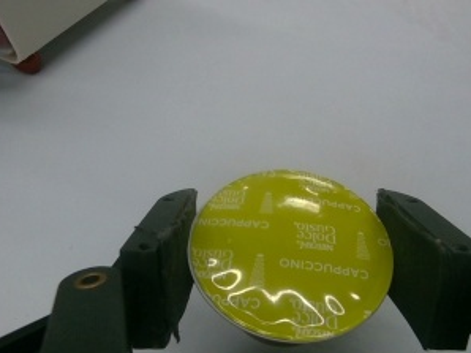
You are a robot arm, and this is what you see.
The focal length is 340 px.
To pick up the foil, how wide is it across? It measures about 5.1 cm.
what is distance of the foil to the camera Depth: 8.5 cm.
